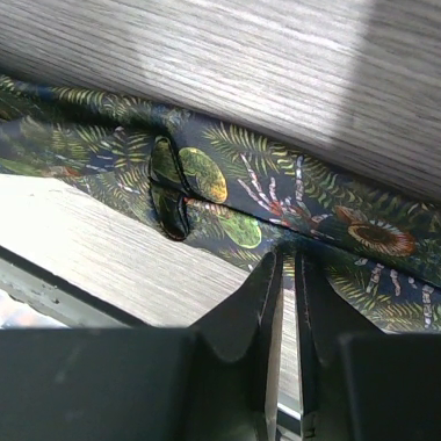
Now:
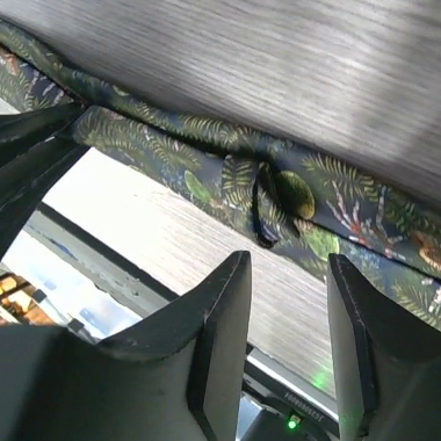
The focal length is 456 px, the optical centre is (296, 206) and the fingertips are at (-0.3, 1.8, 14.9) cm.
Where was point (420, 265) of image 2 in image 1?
[351, 244]
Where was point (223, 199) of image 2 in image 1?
[117, 180]
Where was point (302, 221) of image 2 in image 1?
[215, 206]
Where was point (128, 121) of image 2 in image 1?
out of view
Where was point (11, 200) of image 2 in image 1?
out of view
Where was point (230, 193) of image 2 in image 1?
[123, 173]
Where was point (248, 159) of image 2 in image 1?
[142, 132]
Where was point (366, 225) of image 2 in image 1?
[286, 204]
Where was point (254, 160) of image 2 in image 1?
[149, 133]
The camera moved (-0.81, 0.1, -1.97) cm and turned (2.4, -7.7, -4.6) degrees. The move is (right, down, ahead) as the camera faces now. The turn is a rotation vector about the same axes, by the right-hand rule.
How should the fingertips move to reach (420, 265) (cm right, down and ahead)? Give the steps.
Match in image 1: (351, 244)
Lens distortion: small
Without the rotation = (351, 244) rotated by (-2.4, 7.7, 4.6) degrees = (411, 271)
Parallax in x = 411 - 420 = -9 px, too small to triangulate
Estimated depth ≈ 14.3 cm
Right of the camera = (x - centre x) * depth / focal length = (420 - 296) * 14.3 / 456 = 3.9 cm
Down from the camera = (y - centre y) * depth / focal length = (265 - 206) * 14.3 / 456 = 1.9 cm
Offset = (right, down, depth) - fingertips = (3.9, 1.9, 14.3) - (-0.3, 1.8, 14.9) = (4.2, 0.1, -0.6) cm
Between the fingers? maybe
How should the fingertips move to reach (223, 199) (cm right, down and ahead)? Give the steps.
Match in image 1: (117, 180)
Lens distortion: small
Without the rotation = (117, 180) rotated by (-2.4, 7.7, 4.6) degrees = (187, 189)
Parallax in x = 187 - 223 = -36 px
Pixels from centre = 187 - 296 = -109 px
Depth = (focal length * move right - pixels from centre * move ahead) / parallax = (456 * (-0.81) - (-109) * (-1.97)) / (-36) = (-369.36 - 214.73) / (-36) = -584.09 / (-36) = 16.2 cm
Right of the camera = (x - centre x) * depth / focal length = (223 - 296) * 16.2 / 456 = -2.6 cm
Down from the camera = (y - centre y) * depth / focal length = (199 - 206) * 16.2 / 456 = -0.2 cm
Offset = (right, down, depth) - fingertips = (-2.6, -0.2, 16.2) - (-0.3, 1.8, 14.9) = (-2.3, -2.0, 1.3) cm
Between the fingers? no
